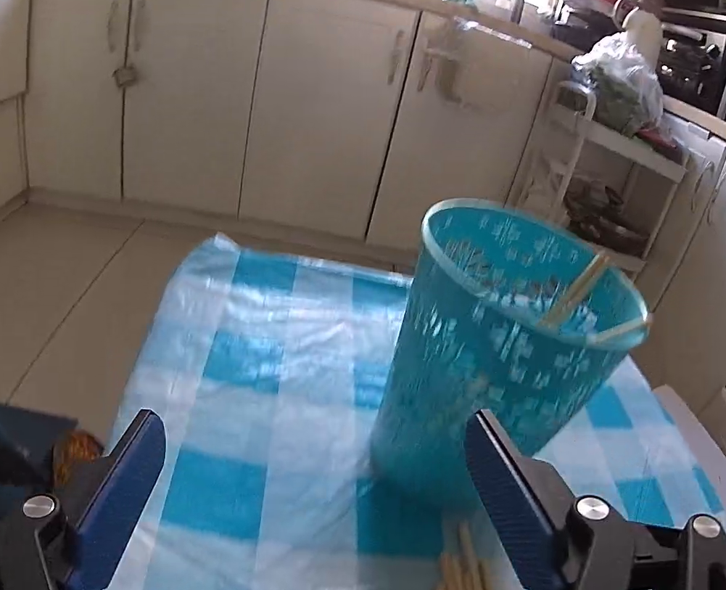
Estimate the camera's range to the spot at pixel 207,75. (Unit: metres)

0.996 metres

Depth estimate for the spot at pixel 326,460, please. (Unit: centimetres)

27.3 centimetres

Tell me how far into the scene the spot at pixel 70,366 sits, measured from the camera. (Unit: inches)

29.9 inches

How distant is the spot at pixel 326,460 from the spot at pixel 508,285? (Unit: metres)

0.165 metres

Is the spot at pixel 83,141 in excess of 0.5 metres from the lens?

yep

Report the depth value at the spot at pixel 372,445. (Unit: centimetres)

28.8 centimetres

